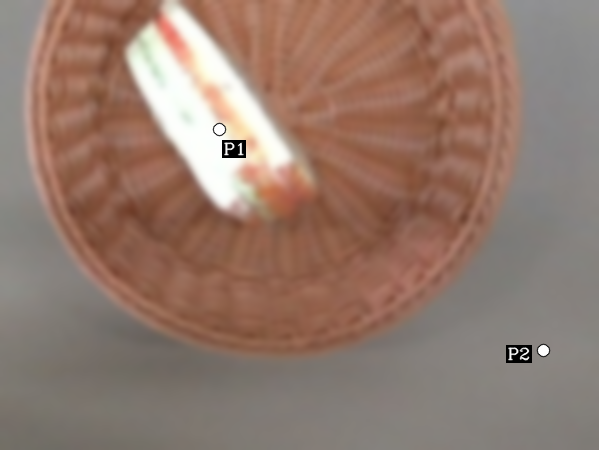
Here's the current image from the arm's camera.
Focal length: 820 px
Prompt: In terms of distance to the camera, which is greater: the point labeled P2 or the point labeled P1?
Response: The point labeled P2.

